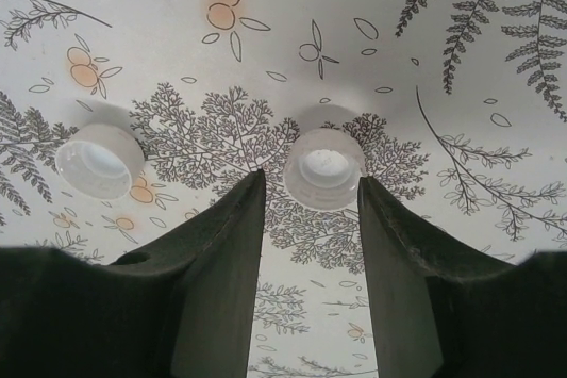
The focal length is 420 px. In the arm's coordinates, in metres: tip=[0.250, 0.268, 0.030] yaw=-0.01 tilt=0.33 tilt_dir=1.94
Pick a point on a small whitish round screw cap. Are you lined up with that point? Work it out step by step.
Small whitish round screw cap: pixel (99, 161)
Spot straight below the gripper: (317, 154)
Offset right in the picture ≈ -0.092 m
Offset up in the picture ≈ -0.010 m
Picture right, in the arm's axes = (cos(yaw), sin(yaw)) = (cos(-0.01), sin(-0.01)) = (1.000, -0.010)
Picture up, in the arm's axes = (-sin(yaw), cos(yaw)) = (0.010, 1.000)
Move = offset right × picture right + offset up × picture up = -0.092 × (1.000, -0.010) + (-0.010) × (0.010, 1.000) = (-0.092, -0.009) m
Target = tip + move = (0.250, 0.268) + (-0.092, -0.009) = (0.158, 0.259) m
Distance to move = √((-0.092)² + (-0.009)²) = 0.092 m
Lined up (within 0.02 m)? 0.092 ≥ 0.02, so no
